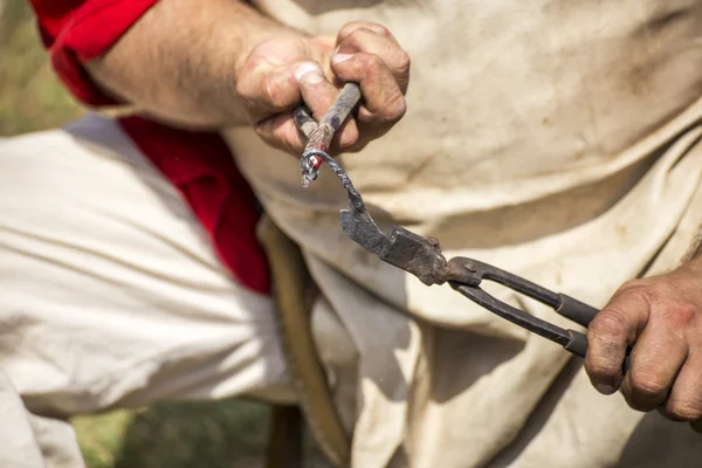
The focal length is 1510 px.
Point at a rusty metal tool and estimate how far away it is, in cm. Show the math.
Pixel: (459, 272)
Edge pixels: (307, 152), (627, 360)
Apparent size = √((627 − 307)² + (360 − 152)²) = 382 px
Real size ≈ 23.5 cm
Depth = focal length × real size ÷ apparent size = 1510 × 23.5 ÷ 382 = 92.9 cm
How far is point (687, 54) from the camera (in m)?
1.056
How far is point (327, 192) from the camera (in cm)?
111.8
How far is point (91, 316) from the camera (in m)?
1.161
